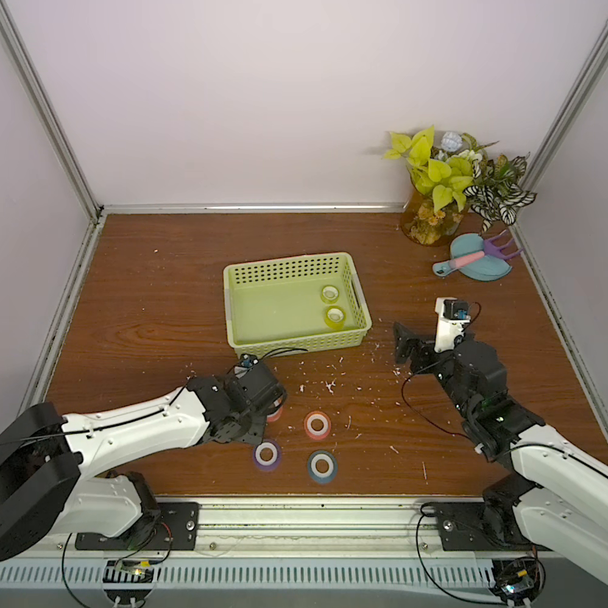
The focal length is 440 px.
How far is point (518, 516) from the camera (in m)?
0.626
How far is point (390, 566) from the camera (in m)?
0.717
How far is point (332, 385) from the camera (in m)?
0.911
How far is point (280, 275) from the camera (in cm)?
105.1
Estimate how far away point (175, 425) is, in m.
0.541
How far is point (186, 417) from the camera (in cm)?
55.7
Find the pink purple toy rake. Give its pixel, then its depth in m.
(490, 250), 1.133 m
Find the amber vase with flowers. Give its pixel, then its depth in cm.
(427, 225), 110.4 cm
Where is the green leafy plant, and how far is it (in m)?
(488, 189), 0.913 m
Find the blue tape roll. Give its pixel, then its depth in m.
(322, 464), 0.813 m
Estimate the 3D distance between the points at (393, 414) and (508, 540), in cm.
26.3
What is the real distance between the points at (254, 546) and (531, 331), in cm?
72.9
